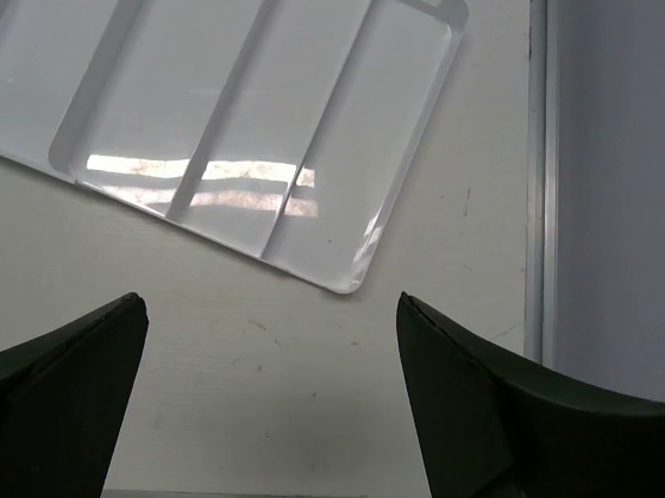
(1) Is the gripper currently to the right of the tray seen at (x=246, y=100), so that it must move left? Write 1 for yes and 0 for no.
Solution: 1
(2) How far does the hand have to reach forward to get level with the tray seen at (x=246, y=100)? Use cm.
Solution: The forward offset of the tray seen at (x=246, y=100) from the gripper's fingertips along the approach axis is 27.2 cm.
